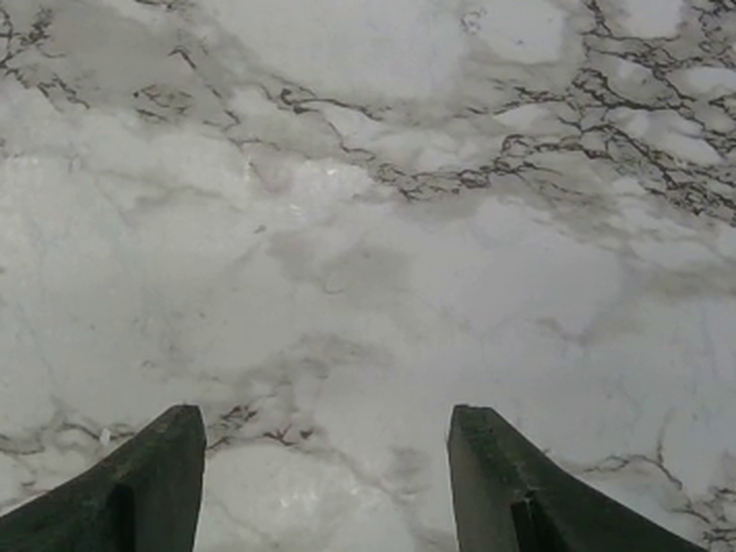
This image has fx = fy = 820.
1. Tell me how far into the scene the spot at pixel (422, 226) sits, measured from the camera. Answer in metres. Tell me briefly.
About 0.253 m from the camera.
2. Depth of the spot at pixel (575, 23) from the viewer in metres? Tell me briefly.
The camera is 0.259 m from the spot at pixel (575, 23).
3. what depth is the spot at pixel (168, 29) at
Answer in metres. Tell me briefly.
I'd say 0.238 m.
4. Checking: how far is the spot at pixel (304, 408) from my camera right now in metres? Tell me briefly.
About 0.249 m from the camera.
